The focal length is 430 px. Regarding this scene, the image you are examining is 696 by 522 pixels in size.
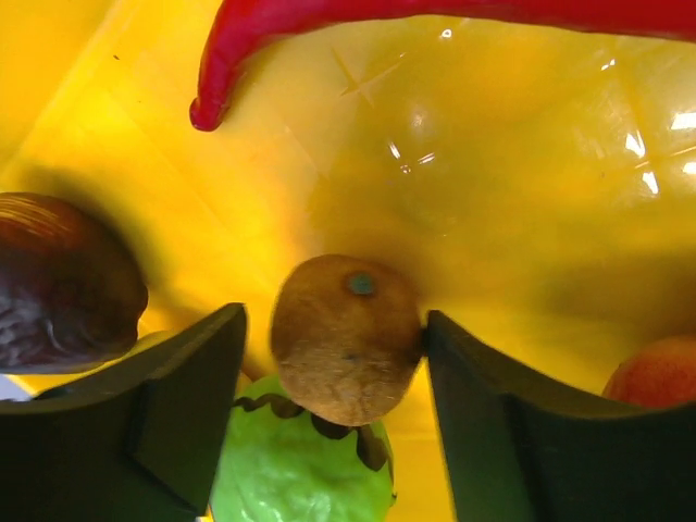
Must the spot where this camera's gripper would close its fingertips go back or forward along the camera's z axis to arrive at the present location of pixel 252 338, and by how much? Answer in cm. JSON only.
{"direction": "back", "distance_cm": 2.2}

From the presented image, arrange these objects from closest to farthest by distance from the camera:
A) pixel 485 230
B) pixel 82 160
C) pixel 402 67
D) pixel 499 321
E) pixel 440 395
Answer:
1. pixel 440 395
2. pixel 402 67
3. pixel 485 230
4. pixel 499 321
5. pixel 82 160

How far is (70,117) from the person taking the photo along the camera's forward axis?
0.164 m

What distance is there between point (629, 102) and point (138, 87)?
146 mm

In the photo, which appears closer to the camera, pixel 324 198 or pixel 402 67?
pixel 402 67

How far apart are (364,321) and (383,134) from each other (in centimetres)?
5.4

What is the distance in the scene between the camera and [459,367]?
9.1cm

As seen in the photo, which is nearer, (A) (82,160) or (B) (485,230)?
(B) (485,230)

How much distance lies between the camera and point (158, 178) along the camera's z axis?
17.0cm

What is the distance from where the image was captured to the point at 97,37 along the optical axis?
13.4cm

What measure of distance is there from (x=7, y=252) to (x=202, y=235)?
0.069 m

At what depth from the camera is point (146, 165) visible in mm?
167

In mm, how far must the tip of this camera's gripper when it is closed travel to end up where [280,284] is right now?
43

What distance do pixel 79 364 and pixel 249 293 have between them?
8.0 cm

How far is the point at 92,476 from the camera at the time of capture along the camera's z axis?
0.187 feet

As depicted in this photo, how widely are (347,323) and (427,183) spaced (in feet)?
0.158

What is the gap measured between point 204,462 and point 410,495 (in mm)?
140

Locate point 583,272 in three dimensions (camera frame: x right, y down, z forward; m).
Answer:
(0.070, 0.002, 0.127)

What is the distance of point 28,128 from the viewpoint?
0.169 metres

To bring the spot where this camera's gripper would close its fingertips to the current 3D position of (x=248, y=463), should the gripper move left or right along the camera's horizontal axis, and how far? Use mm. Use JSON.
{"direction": "left", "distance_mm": 31}

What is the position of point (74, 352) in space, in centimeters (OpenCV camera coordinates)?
(-11.7, 3.7, 17.9)

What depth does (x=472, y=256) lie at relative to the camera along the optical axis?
138 millimetres

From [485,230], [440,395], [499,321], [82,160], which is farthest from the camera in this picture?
[82,160]

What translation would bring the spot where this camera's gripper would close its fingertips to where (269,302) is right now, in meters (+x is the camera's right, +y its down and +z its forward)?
(-0.031, -0.002, 0.044)

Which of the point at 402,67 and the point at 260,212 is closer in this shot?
the point at 402,67

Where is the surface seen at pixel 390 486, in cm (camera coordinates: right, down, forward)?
(1.6, 9.0, 17.3)

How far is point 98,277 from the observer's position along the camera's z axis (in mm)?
177
